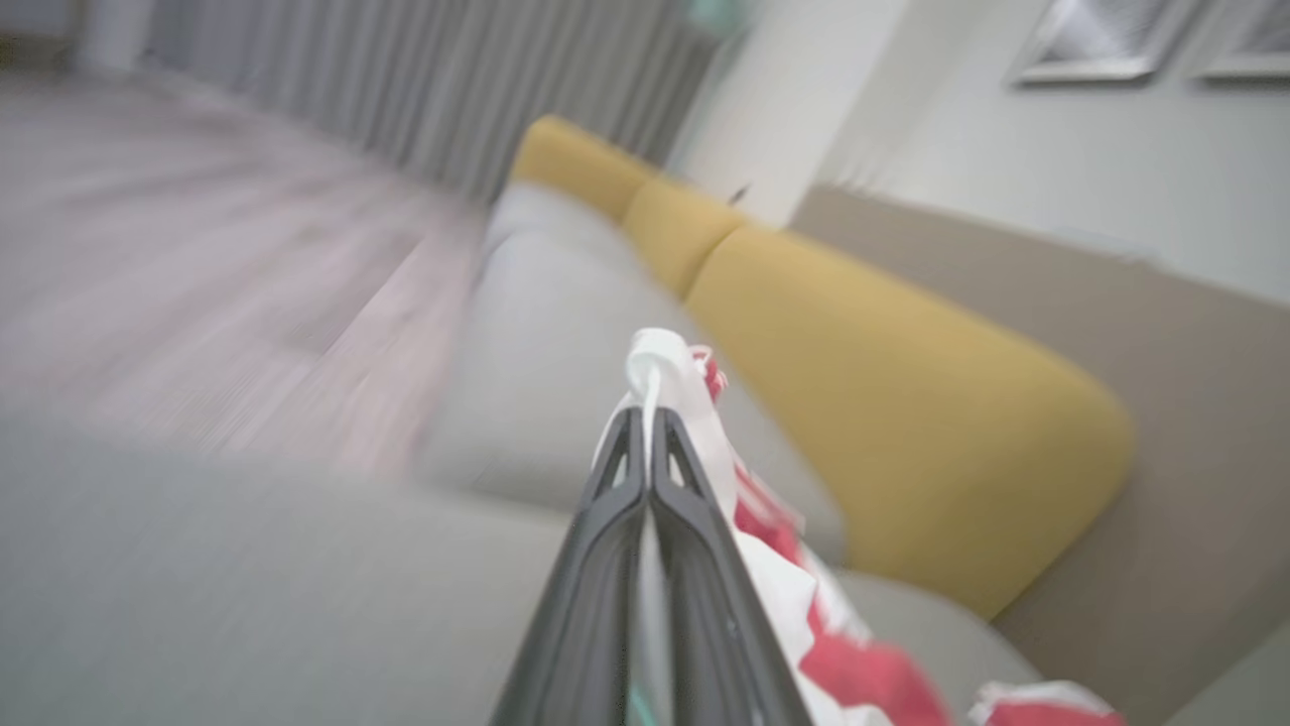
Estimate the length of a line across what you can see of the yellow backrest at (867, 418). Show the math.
Physical size ≈ 83.0 cm
Endpoints: (715, 343), (1086, 526)
Size in the image = sqrt((1086 - 715)^2 + (526 - 343)^2) = 414 px
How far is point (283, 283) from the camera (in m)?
1.236
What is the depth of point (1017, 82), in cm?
141.4
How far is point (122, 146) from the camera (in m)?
1.482
